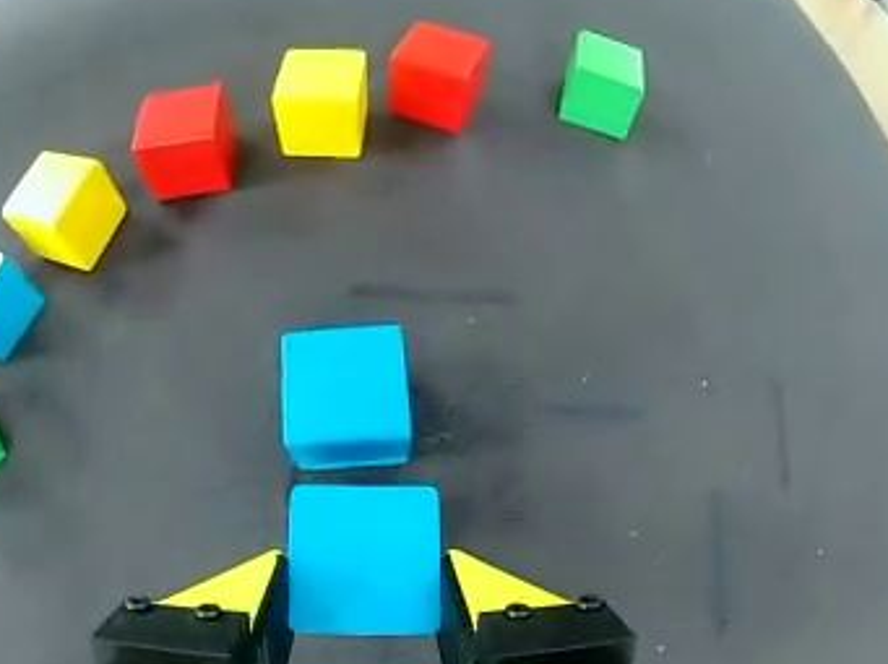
1. What's the grasp width for the blue cube (mm)? Roughly is fine.
Just about 28 millimetres.
2. At what distance from the camera does the blue cube appear (mm)? Roughly is fine.
It's about 97 millimetres away.
